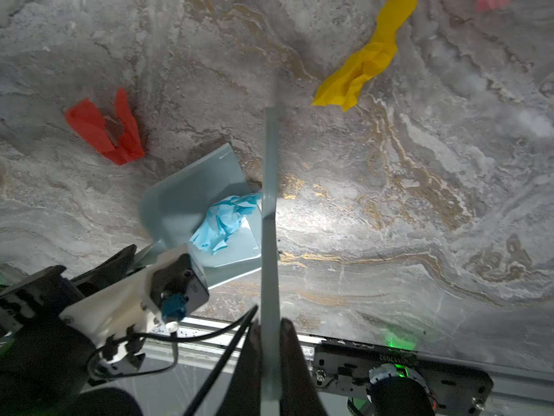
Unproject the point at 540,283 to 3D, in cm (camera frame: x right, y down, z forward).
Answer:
(25.1, 6.7, 23.3)

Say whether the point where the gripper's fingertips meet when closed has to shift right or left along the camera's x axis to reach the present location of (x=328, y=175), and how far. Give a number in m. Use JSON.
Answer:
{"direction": "right", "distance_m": 0.053}

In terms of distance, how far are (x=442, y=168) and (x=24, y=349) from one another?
332 mm

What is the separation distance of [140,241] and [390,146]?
298 millimetres

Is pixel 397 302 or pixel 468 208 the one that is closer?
pixel 468 208

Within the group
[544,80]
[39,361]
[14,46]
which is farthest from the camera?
[14,46]

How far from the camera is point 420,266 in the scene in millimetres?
245

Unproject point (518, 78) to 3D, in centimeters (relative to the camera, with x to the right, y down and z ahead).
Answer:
(17.9, -9.1, 17.8)

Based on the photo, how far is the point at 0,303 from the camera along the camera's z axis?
0.16 meters

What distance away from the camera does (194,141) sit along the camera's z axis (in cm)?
23.1

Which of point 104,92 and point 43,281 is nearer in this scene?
point 43,281

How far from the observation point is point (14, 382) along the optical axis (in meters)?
0.13

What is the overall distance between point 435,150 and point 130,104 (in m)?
0.29

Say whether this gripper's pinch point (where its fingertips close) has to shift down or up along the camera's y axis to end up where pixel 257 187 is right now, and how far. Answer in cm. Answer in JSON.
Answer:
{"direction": "up", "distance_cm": 6.8}

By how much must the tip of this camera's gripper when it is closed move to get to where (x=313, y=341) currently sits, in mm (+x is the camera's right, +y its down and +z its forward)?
(50, 111, 207)

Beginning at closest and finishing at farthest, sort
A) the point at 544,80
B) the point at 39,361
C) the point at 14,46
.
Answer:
1. the point at 39,361
2. the point at 544,80
3. the point at 14,46

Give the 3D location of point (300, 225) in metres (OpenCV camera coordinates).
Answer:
(0.024, 0.017, 0.248)

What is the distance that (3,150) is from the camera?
0.879ft

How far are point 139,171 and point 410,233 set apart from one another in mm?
290

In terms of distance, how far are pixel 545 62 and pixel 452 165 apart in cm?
8.3

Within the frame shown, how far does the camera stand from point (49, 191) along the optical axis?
28.0 cm

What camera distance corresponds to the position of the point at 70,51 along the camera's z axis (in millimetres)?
215

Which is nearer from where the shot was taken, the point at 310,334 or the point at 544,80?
the point at 544,80

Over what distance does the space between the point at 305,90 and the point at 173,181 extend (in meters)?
0.16

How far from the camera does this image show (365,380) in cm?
28.6

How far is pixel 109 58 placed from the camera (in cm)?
21.3

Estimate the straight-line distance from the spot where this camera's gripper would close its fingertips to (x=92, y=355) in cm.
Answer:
15.2
